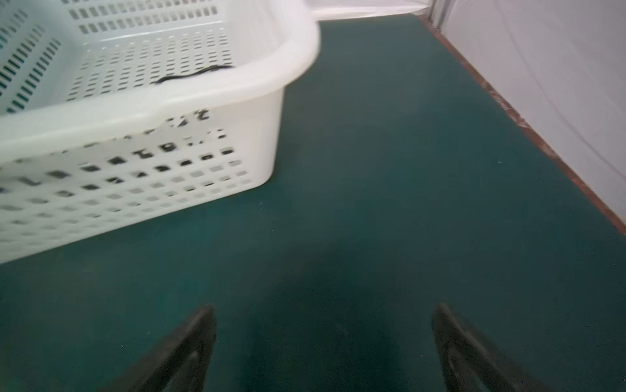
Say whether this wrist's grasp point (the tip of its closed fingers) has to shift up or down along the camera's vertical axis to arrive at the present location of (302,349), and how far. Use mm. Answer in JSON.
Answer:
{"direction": "down", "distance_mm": 32}

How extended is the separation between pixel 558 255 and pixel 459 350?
138 mm

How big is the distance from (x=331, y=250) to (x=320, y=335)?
0.153 feet

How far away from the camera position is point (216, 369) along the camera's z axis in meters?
0.116

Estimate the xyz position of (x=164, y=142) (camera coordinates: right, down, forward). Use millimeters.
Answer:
(-70, -19, 96)

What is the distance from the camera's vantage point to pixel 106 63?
0.263 m

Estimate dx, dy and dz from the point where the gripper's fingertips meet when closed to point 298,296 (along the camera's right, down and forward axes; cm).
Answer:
(-1.5, 1.1, 4.0)

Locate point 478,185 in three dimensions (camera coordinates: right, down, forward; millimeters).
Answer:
(123, -3, 175)

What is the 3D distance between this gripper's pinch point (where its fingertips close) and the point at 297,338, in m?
0.043

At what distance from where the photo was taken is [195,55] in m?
0.273

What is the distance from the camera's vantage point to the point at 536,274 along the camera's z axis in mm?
138

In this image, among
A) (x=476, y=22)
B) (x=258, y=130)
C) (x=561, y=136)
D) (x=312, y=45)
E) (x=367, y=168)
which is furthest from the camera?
(x=476, y=22)

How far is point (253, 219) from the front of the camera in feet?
0.532

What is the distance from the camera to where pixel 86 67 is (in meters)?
0.259

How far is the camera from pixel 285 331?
125mm

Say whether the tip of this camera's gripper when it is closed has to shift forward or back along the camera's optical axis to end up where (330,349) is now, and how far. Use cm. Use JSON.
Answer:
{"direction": "forward", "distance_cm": 2.6}

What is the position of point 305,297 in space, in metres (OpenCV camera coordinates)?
(-0.011, 0.062, 0.134)

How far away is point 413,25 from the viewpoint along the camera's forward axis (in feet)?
1.086

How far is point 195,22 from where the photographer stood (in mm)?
301

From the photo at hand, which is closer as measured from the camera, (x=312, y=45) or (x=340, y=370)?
(x=312, y=45)

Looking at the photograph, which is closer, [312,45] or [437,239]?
[312,45]

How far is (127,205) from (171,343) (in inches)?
3.57

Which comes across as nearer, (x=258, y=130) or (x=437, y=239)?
(x=258, y=130)

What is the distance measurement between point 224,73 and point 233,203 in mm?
111

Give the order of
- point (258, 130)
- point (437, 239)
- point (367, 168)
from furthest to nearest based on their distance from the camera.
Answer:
point (367, 168) > point (437, 239) > point (258, 130)

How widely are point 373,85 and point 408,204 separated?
148 mm

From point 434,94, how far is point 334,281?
215 millimetres
